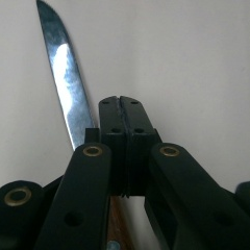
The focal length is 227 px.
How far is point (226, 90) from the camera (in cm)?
10.9
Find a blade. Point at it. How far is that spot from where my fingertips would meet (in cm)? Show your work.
Where the fingertips would meet: pixel (123, 129), depth ~ 11.2 cm
Blade: pixel (65, 78), depth ~ 12.2 cm
Forward = object depth - fingertip depth = 12.2 - 11.2 = 1.0 cm
Right of the fingertips ~ -3.0 cm
Down from the fingertips ~ -2.7 cm
Distance = sqrt(forward**2 + right**2 + down**2) = sqrt(1.0**2 + (-3.0)**2 + (-2.7)**2) = 4.2 cm
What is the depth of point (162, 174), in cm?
6.5
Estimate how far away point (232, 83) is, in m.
0.110
